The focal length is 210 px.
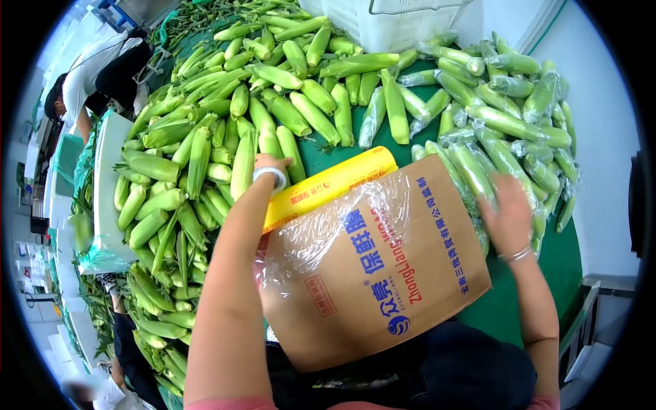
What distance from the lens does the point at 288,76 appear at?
541 mm

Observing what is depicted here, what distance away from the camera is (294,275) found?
1.148 ft

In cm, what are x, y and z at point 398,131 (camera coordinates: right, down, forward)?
(20.1, -20.4, 53.3)

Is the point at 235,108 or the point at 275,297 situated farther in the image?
the point at 235,108

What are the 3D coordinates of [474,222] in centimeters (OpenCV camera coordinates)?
(33.5, 3.9, 38.4)

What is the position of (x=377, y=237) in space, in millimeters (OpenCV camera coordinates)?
(87, 55, 345)

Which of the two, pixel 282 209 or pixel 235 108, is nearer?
pixel 282 209

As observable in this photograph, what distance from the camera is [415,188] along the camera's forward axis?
0.35 metres

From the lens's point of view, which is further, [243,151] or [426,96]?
[426,96]

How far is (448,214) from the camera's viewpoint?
33.3 centimetres

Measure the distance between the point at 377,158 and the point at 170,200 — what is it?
0.56m

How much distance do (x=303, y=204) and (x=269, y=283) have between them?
0.612 feet

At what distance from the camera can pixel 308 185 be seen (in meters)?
0.47

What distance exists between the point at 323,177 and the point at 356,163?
0.09 m

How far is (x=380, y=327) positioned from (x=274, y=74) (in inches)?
27.88

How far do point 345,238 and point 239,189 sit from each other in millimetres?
307

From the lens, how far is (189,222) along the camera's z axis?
512mm

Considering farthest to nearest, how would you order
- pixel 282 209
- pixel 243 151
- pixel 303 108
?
1. pixel 303 108
2. pixel 243 151
3. pixel 282 209

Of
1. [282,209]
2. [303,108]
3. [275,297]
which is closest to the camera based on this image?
[275,297]

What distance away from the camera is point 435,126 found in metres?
0.56

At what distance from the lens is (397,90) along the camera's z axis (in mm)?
504

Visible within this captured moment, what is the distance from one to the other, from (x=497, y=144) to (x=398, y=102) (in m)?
0.29

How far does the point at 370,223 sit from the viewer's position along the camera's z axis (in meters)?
0.35
